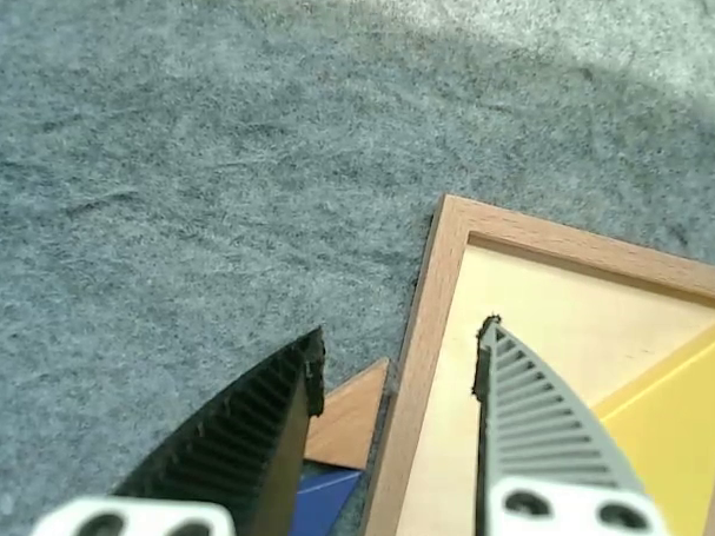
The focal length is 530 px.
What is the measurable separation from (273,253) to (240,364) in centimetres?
3.6

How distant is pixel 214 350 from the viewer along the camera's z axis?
0.166 meters

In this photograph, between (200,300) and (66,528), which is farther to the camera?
(200,300)

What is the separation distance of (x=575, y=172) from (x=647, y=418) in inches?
3.30

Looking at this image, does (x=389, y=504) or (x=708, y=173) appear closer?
(x=389, y=504)

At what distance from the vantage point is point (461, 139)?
0.176 metres

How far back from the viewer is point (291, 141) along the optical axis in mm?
169

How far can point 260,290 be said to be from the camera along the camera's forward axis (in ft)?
0.551

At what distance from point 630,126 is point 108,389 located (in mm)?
190

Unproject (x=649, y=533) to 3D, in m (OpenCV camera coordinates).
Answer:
(0.038, 0.034, 0.069)

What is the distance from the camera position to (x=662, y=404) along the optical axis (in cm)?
17.4

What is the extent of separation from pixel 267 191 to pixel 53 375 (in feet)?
0.279

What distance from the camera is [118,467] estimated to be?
6.39 inches

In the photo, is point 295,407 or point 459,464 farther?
point 459,464

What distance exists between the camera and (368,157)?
17.3cm

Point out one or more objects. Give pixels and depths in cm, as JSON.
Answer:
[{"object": "tan triangle", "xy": [348, 419], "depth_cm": 16.2}]

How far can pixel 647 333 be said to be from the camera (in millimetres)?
183

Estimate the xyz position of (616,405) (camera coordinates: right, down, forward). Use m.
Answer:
(0.084, 0.045, 0.175)
